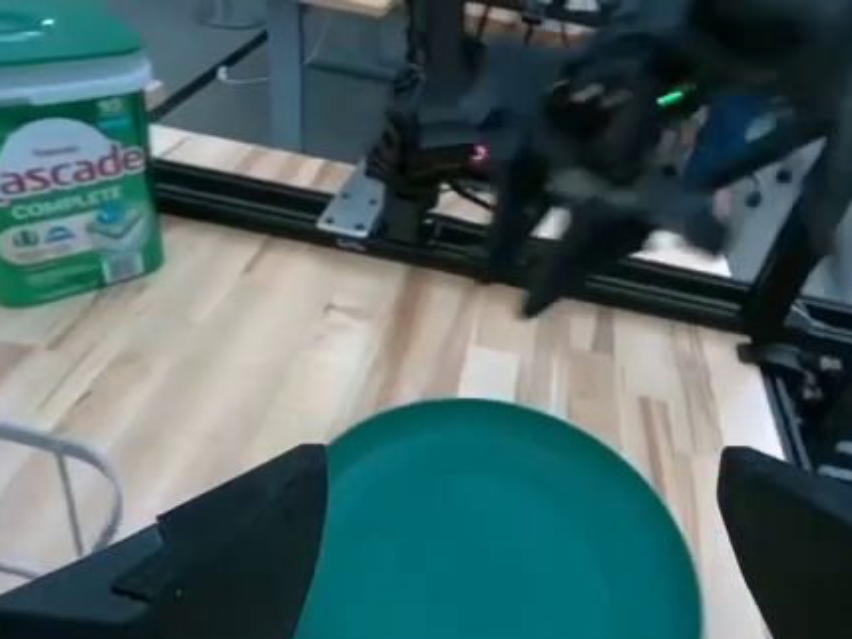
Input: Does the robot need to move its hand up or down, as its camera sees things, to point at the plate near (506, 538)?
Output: Down.
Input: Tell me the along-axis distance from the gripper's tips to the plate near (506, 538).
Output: Around 25.9 cm.
